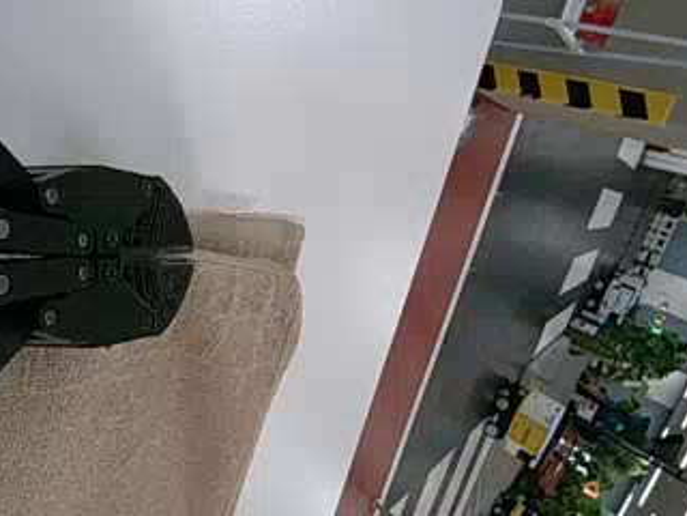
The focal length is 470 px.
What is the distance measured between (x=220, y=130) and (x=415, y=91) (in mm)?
167

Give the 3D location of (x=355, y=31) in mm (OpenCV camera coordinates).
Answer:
(7, -132, 268)

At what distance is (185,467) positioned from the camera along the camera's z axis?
0.288 m

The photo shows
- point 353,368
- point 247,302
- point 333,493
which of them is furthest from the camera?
point 333,493

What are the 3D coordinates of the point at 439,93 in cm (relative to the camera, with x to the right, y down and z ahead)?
(7.4, -12.8, 35.9)

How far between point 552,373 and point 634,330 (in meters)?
2.109

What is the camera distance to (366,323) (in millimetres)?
416

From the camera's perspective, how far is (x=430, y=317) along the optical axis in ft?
9.412

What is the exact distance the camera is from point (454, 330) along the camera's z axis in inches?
130.74

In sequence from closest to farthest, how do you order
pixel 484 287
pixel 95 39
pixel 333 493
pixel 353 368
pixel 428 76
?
pixel 95 39 → pixel 428 76 → pixel 353 368 → pixel 333 493 → pixel 484 287

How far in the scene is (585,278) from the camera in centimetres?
731.3

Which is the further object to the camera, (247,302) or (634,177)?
(634,177)

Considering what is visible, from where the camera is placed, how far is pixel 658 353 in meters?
7.880

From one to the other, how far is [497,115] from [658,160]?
21.645 ft

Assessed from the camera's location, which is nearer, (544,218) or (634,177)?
(544,218)

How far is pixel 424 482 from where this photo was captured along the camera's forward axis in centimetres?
428.9

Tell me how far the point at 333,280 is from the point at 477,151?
91.98 inches

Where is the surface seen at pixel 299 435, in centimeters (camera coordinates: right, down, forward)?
(-3.8, 15.4, 40.4)

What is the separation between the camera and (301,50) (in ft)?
0.806

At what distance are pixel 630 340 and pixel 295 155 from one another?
9.371 meters

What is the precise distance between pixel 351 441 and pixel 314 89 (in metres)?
0.369

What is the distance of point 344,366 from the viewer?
41.7 centimetres
